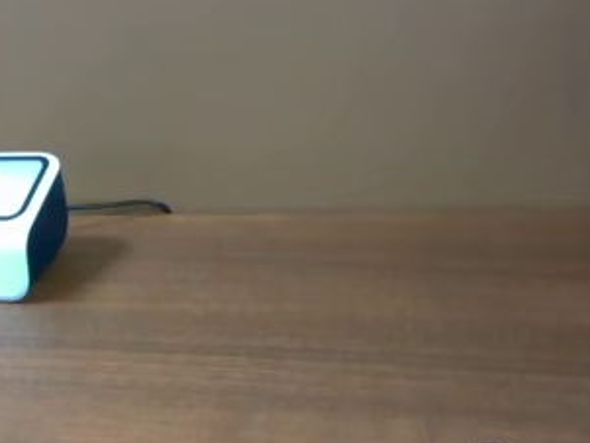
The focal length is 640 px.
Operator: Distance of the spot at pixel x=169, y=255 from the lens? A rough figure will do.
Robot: The spot at pixel x=169, y=255 sits about 0.56 metres away.
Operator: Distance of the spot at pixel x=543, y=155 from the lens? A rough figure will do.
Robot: The spot at pixel x=543, y=155 sits about 0.63 metres away.
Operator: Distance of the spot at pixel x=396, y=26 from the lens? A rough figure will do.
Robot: The spot at pixel x=396, y=26 sits about 0.57 metres away.
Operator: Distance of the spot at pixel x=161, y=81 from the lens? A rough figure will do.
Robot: The spot at pixel x=161, y=81 sits about 0.58 metres away.
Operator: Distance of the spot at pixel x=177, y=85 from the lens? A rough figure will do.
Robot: The spot at pixel x=177, y=85 sits about 0.59 metres away.
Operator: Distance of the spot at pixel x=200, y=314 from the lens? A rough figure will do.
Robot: The spot at pixel x=200, y=314 sits about 0.47 metres away.
